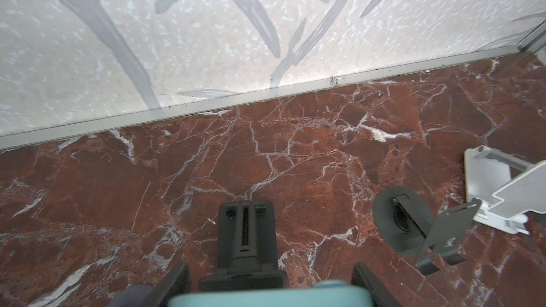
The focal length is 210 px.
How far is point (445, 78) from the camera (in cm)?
40.2
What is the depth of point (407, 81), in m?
0.392
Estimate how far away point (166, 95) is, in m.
0.335
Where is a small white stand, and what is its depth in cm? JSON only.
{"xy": [489, 179], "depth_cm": 31.2}
